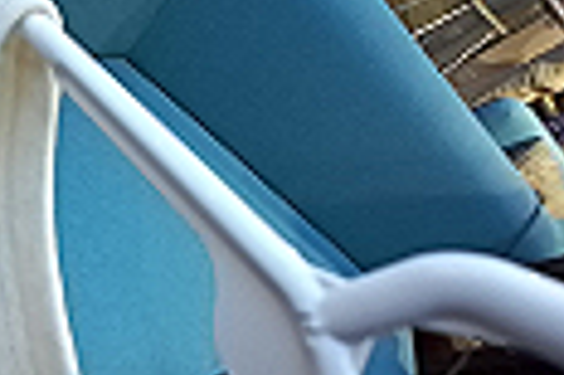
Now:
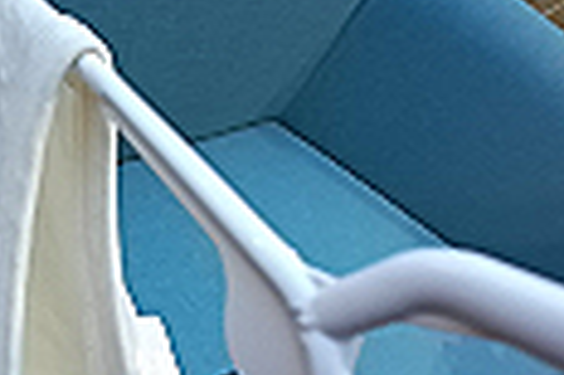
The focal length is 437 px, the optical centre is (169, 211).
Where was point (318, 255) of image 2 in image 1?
[143, 197]
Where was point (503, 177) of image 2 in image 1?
[327, 135]
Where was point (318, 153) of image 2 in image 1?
[164, 96]
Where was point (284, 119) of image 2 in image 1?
[131, 56]
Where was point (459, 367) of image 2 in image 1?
hidden
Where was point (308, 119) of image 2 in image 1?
[155, 59]
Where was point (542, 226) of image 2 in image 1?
[356, 184]
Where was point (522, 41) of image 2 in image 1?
[349, 3]
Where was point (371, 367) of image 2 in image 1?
[175, 305]
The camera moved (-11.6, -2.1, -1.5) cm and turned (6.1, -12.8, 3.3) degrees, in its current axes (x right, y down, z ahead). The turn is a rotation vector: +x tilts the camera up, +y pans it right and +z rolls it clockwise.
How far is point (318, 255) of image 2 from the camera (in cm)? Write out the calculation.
In image 1: (143, 197)
Lens distortion: small
Corrected for the turn = (143, 197) rotated by (-6.1, 12.8, -3.3) degrees = (242, 243)
Shift in x = 242 - 318 = -76 px
Pixels from centre = 242 - 169 = 73 px
Depth = (focal length * move right - pixels from centre * move ahead) / shift = (437 * (-11.6) - 73 * (-1.5)) / (-76) = (-5069.2 - (-109.5)) / (-76) = -4959.7 / (-76) = 65.3 cm
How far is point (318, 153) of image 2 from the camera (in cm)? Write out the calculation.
In image 1: (164, 96)
Lens distortion: small
Corrected for the turn = (164, 96) rotated by (-6.1, 12.8, -3.3) degrees = (257, 141)
Shift in x = 257 - 318 = -61 px
Pixels from centre = 257 - 169 = 88 px
Depth = (focal length * move right - pixels from centre * move ahead) / shift = (437 * (-11.6) - 88 * (-1.5)) / (-61) = (-5069.2 - (-132)) / (-61) = -4937.2 / (-61) = 80.9 cm
